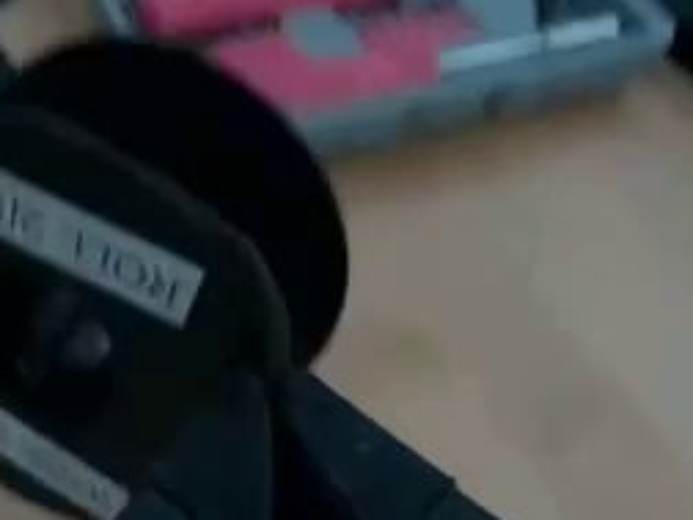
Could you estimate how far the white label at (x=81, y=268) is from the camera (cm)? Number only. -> 11.4
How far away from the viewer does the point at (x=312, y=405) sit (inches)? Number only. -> 3.7
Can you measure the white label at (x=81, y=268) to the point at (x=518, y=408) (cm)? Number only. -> 18.1
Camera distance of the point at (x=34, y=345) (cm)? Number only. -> 12.1
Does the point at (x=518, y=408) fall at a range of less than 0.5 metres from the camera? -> yes
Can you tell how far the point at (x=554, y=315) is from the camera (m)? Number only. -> 0.295
